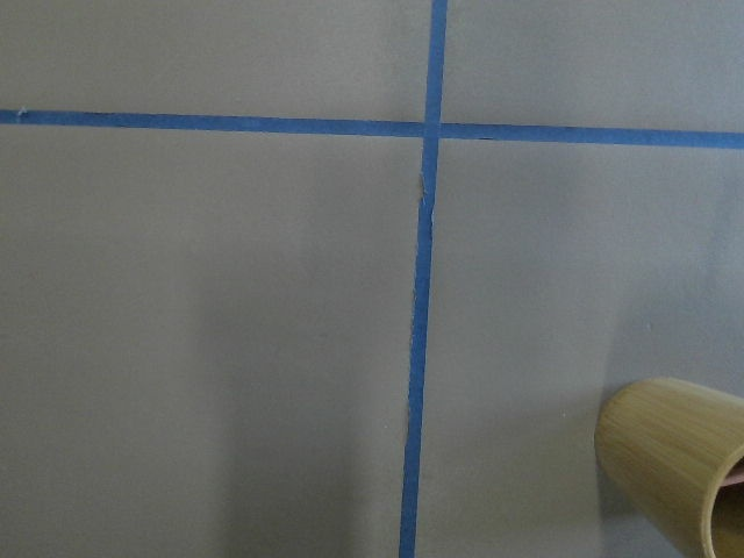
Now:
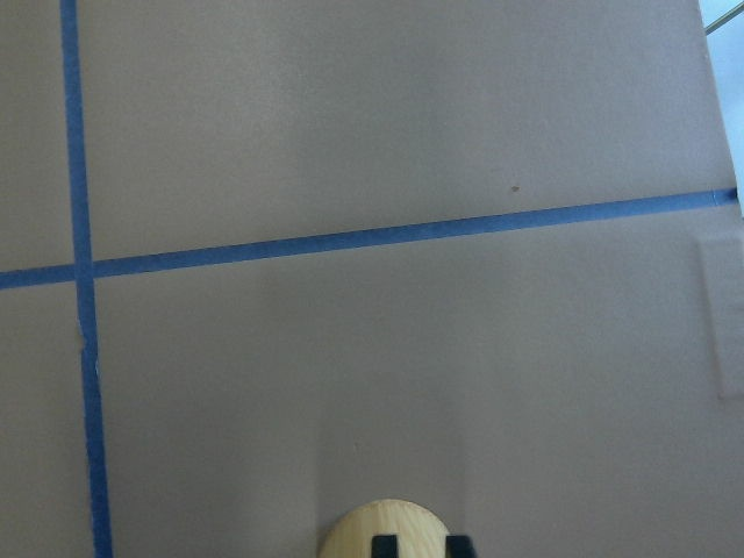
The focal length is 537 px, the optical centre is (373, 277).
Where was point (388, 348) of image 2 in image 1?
[695, 243]
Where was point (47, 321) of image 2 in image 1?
[395, 169]
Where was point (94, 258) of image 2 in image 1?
[442, 120]
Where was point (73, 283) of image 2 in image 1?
[421, 139]
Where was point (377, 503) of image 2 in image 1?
[663, 378]
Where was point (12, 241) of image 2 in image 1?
[374, 95]
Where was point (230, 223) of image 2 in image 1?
[566, 107]
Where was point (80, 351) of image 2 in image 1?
[420, 199]
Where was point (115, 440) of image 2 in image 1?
[439, 279]
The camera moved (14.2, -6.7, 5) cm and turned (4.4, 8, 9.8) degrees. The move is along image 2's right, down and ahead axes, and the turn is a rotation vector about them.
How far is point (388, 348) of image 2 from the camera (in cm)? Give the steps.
In image 1: (695, 243)
Lens distortion: small
With the camera's turn undone = (695, 243) rotated by (-4.4, -8, -9.8) degrees = (593, 241)
Shift in x = 593 − 388 = 205 px
Pixels from centre = 593 − 373 = 220 px
Depth = (focal length × move right − pixels from centre × move ahead) / shift = (537 × 14.2 − 220 × 5) / 205 = (7625.4 − 1100) / 205 = 6525.4 / 205 = 31.8 cm
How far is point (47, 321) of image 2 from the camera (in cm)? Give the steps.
In image 1: (395, 169)
Lens distortion: small
With the camera's turn undone = (395, 169) rotated by (-4.4, -8, -9.8) degrees = (305, 215)
Shift in x = 305 − 47 = 258 px
Pixels from centre = 305 − 373 = -68 px
Depth = (focal length × move right − pixels from centre × move ahead) / shift = (537 × 14.2 − (-68) × 5) / 258 = (7625.4 − (-340)) / 258 = 7965.4 / 258 = 30.9 cm
